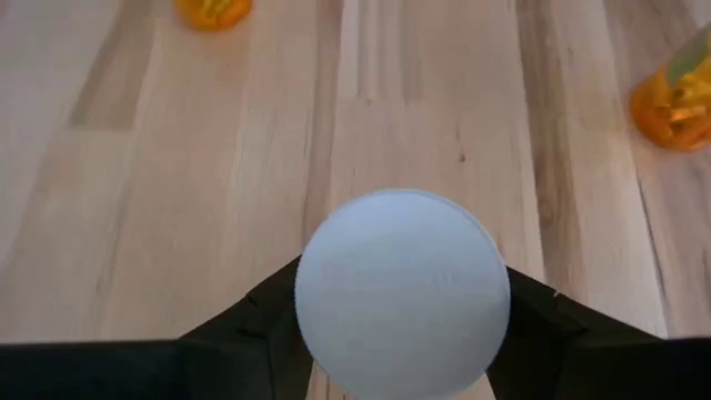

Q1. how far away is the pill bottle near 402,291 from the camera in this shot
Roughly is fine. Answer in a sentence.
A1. The estimated depth of the pill bottle near 402,291 from the camera is 72 mm.

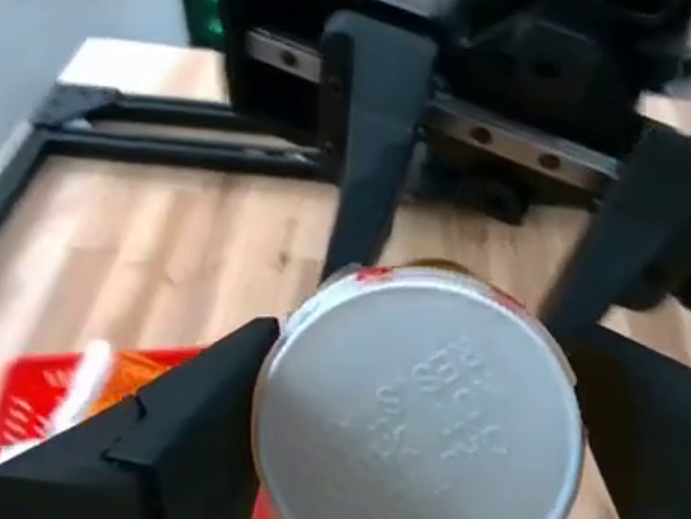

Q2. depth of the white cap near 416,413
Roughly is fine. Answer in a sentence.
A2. The distance between the lens and the white cap near 416,413 is 80 mm.

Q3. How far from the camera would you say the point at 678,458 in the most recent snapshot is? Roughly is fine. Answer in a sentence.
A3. Relative to the camera, the point at 678,458 in the most recent snapshot sits at a depth of 74 mm.

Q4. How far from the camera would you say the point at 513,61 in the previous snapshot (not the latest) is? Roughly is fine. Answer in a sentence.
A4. Relative to the camera, the point at 513,61 in the previous snapshot (not the latest) sits at a depth of 172 mm.

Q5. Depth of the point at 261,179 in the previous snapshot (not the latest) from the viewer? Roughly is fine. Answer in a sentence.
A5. Judging by eye, the point at 261,179 in the previous snapshot (not the latest) is 157 mm from the camera.

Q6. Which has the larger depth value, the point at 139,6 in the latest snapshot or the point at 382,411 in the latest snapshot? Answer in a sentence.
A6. Comparing the point at 382,411 in the latest snapshot and the point at 139,6 in the latest snapshot, the more distant object is the point at 139,6 in the latest snapshot.

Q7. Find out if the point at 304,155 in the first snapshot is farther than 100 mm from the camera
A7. Yes.

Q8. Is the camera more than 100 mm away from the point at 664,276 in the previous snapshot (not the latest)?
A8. Yes.

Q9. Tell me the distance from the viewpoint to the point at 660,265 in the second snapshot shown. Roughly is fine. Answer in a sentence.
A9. Relative to the camera, the point at 660,265 in the second snapshot shown sits at a depth of 148 mm.

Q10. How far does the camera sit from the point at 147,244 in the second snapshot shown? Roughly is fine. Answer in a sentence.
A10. From the lens, the point at 147,244 in the second snapshot shown is about 494 mm away.

